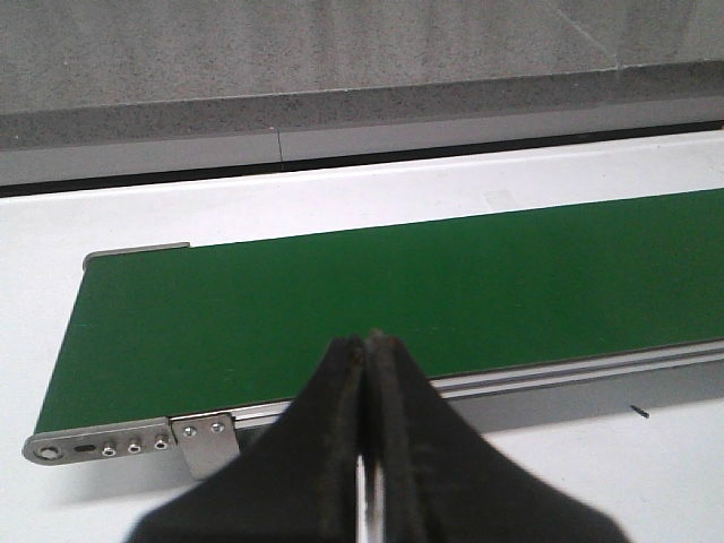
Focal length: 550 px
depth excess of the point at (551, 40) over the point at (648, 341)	308 millimetres
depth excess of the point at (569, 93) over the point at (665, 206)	156 millimetres
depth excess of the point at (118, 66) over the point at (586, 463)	243 millimetres
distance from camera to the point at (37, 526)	343 millimetres
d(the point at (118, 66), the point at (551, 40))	499 millimetres
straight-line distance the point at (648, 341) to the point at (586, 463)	91 millimetres
